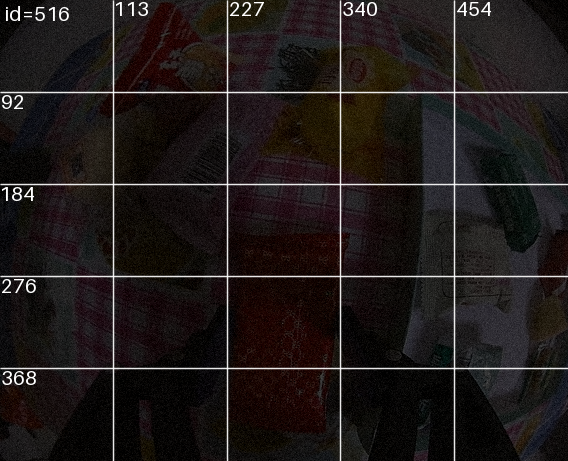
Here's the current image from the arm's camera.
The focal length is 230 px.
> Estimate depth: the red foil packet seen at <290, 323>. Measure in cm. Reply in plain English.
Close to 10.7 cm.
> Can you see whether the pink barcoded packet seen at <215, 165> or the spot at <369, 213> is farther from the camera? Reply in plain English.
The spot at <369, 213> is the more distant one.
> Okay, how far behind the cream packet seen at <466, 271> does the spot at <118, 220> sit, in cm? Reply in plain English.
About 2.7 cm.
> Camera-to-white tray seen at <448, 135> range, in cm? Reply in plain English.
Estimated at 13.5 cm.
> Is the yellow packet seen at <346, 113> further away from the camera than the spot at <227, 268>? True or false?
false
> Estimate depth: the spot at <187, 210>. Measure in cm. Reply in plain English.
About 10.6 cm.
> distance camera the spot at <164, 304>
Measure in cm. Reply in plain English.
12.5 cm or so.
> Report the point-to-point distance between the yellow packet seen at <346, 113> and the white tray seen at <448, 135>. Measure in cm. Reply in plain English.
Best guess: 10.3 cm.
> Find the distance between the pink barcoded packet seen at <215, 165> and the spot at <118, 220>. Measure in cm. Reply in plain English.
~8.7 cm
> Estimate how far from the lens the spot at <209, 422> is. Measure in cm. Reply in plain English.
Depth: 10.7 cm.
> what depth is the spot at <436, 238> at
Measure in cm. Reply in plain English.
Estimated at 12.1 cm.
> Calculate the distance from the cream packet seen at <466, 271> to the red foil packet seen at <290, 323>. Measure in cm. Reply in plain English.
That's roughly 10.6 cm.
